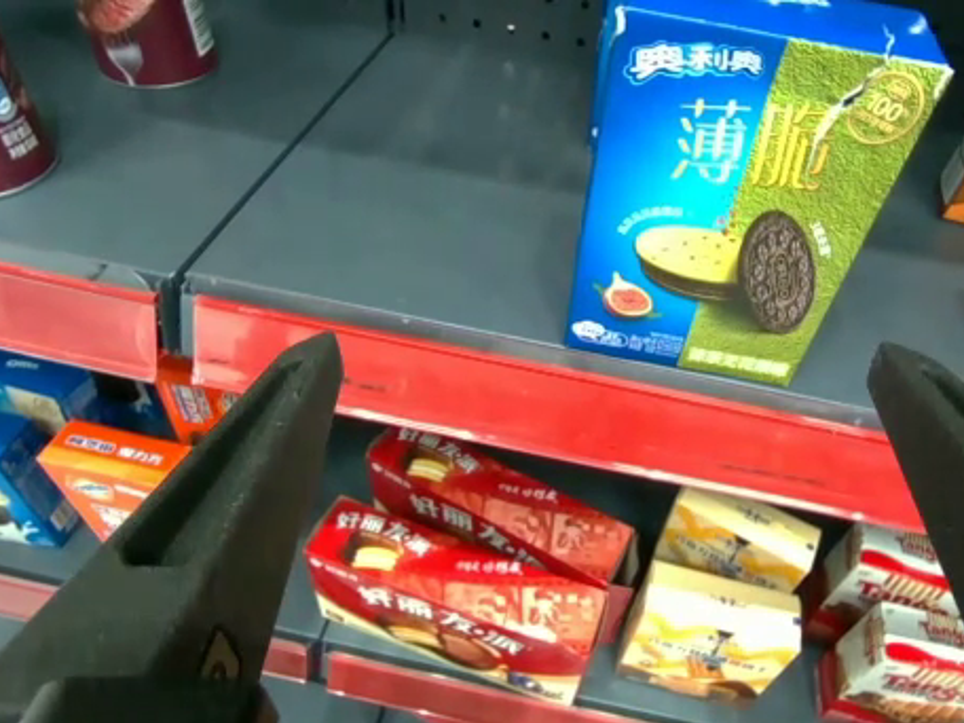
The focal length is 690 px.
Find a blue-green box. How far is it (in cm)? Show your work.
Location: (755, 180)
Opposite edges: (593, 167), (887, 200)
Size in pixels = √((887 − 593)² + (200 − 167)²) = 296 px
True size ≈ 8.9 cm
Distance = focal length × true size ÷ size in pixels = 690 × 8.9 ÷ 296 = 20.7 cm
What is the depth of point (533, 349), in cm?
27.0
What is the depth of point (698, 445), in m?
0.261
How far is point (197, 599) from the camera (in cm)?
7.1
